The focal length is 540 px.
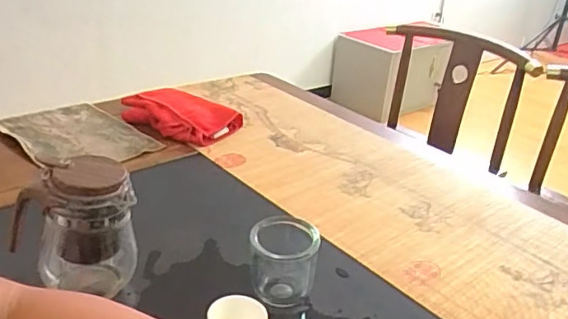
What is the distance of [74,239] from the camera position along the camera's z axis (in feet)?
1.727

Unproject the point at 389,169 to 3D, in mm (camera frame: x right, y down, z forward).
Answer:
(169, 16, 864)

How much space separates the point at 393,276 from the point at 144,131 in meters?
0.494

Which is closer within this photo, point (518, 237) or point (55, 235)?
point (55, 235)

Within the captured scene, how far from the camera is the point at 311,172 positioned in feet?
2.746

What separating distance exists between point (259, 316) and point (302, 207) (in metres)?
0.265

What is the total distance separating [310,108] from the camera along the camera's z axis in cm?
108.4

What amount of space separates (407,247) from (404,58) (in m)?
1.008

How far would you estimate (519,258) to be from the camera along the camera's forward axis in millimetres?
677

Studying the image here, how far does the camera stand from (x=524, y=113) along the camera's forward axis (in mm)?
2651

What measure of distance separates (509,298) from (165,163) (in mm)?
533

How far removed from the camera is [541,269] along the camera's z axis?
26.00 inches

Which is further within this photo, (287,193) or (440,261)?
(287,193)

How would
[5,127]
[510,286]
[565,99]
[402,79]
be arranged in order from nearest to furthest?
1. [510,286]
2. [5,127]
3. [565,99]
4. [402,79]

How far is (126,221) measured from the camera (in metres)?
0.557

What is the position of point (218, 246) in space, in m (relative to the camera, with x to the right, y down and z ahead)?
(-0.081, 0.108, 0.672)

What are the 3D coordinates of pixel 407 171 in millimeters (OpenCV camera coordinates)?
(198, 19, 866)

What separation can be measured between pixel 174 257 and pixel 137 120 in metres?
0.355

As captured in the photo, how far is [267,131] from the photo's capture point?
967 mm

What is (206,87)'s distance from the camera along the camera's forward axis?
3.700ft

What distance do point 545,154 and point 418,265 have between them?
0.922 metres

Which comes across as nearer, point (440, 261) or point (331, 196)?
point (440, 261)

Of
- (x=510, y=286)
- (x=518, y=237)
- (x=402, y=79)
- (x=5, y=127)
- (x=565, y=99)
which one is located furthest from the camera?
(x=402, y=79)
